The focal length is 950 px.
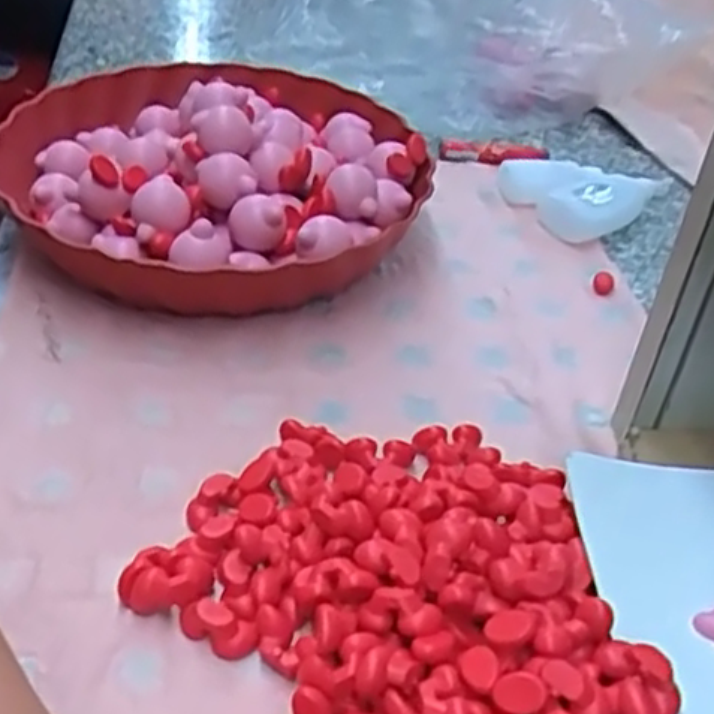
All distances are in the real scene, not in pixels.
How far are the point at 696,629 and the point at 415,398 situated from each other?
0.17 meters

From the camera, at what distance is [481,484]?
0.39 meters

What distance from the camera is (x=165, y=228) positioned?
0.47m

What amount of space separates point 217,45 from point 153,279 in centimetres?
46.6

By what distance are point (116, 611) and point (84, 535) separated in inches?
1.53

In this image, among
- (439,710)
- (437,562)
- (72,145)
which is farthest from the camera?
(72,145)

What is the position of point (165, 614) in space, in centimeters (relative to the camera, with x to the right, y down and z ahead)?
(-7.1, 9.6, 34.9)

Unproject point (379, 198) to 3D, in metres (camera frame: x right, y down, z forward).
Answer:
(0.013, -0.090, 0.540)

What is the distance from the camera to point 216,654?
0.34 metres

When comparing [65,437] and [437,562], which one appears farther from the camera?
[65,437]

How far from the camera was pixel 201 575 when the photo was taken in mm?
352

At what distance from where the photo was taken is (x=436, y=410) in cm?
45.8

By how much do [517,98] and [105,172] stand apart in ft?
1.15

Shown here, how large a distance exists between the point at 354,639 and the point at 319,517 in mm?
59

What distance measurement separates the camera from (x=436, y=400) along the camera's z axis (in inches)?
18.19

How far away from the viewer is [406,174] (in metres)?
0.55

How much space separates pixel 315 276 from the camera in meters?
0.47

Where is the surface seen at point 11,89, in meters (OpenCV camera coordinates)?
(-0.549, -0.425, 1.497)

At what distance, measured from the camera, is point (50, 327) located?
0.48 meters

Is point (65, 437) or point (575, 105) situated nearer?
point (65, 437)

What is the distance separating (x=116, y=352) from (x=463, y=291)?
0.20 metres

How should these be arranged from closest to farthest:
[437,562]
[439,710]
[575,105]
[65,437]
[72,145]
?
[439,710], [437,562], [65,437], [72,145], [575,105]
